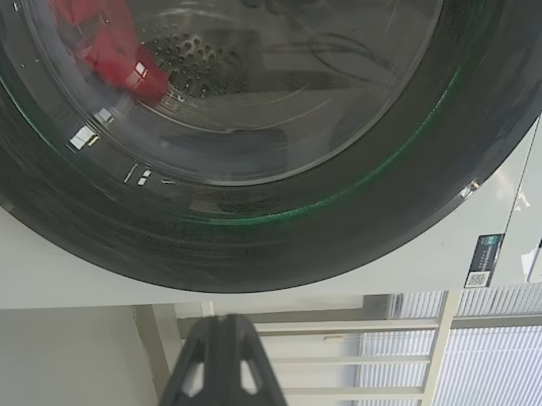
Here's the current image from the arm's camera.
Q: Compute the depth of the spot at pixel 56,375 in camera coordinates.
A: ~99 centimeters
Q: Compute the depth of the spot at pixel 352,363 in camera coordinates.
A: ~164 centimeters
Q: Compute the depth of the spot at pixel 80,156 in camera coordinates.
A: ~39 centimeters
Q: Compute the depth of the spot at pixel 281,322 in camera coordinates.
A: ~164 centimeters
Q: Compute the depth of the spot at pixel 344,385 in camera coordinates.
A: ~172 centimeters
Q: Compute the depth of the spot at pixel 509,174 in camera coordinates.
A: ~45 centimeters
